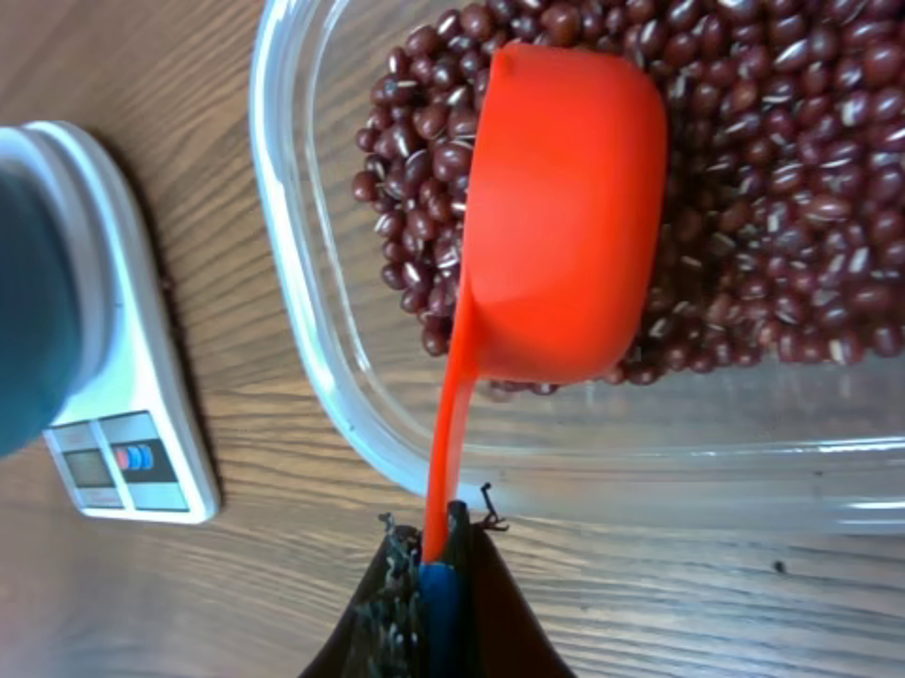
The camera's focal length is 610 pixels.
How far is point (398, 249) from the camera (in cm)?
13.9
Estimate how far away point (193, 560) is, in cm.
34.0
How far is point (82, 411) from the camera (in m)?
0.339
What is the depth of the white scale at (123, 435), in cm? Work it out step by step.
Physical span ≈ 21.3 cm
Edge pixels: (37, 123), (147, 520)
Span in pixels = √((147 - 37)² + (520 - 123)²) = 412 px
Depth = focal length × physical span / span in pixels = 610 × 21.3 / 412 = 31.5 cm
